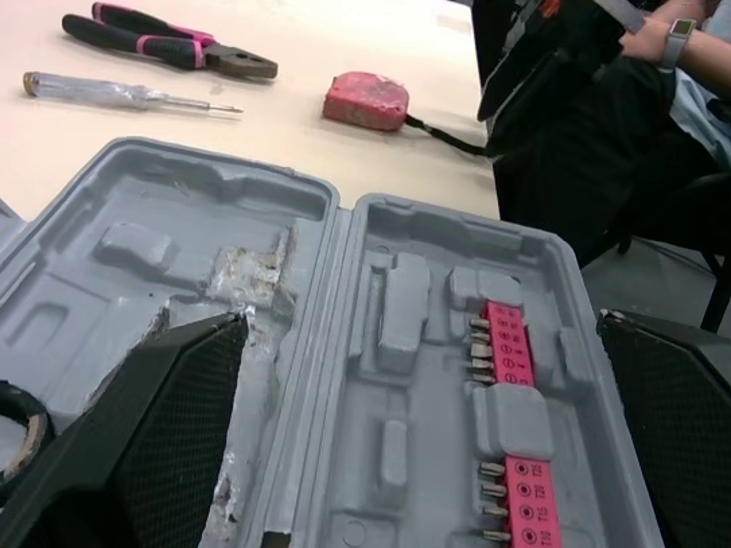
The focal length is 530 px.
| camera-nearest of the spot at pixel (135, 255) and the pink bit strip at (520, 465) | pink bit strip at (520, 465) |
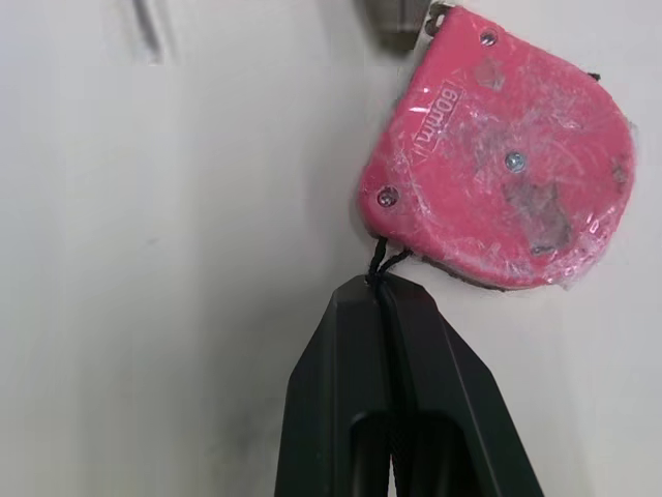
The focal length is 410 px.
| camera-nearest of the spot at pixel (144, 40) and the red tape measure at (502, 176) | red tape measure at (502, 176) |
